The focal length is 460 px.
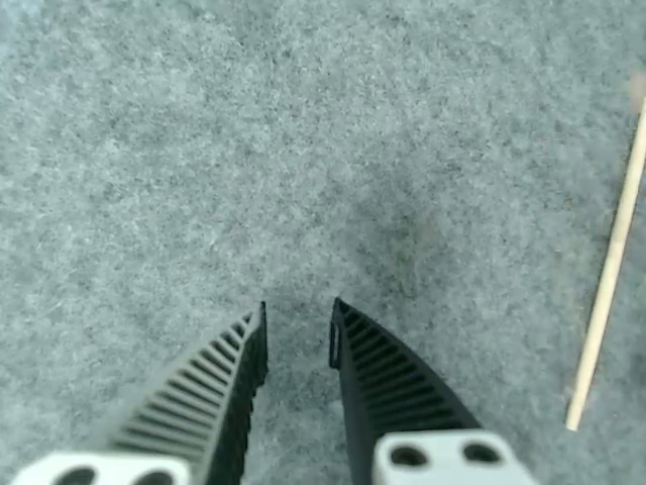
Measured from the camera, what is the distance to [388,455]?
7.3 centimetres

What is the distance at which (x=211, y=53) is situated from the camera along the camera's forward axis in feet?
0.472

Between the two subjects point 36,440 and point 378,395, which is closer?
point 378,395

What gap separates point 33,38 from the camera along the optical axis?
132mm

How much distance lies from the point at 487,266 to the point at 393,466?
0.101 meters

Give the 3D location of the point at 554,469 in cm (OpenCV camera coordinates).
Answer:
(8.5, 8.1, 16.0)

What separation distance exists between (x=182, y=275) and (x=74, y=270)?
3.0cm

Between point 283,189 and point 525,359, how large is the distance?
10.2 centimetres

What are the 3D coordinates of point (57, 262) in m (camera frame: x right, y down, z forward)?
(-0.072, 0.007, 0.130)

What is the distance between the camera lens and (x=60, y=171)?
0.132 meters

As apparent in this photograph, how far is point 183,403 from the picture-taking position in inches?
3.41

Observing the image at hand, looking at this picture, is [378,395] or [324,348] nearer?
[378,395]

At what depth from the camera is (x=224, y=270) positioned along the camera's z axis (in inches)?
5.51

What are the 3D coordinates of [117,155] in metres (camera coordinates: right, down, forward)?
(-0.057, -0.024, 0.136)

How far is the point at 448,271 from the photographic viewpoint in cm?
15.6

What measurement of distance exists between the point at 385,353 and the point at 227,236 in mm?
63

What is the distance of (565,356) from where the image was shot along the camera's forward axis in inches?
6.39

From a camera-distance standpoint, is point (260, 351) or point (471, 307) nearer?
point (260, 351)

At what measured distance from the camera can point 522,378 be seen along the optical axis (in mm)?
159

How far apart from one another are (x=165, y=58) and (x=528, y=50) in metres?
0.125

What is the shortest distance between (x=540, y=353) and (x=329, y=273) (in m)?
0.080
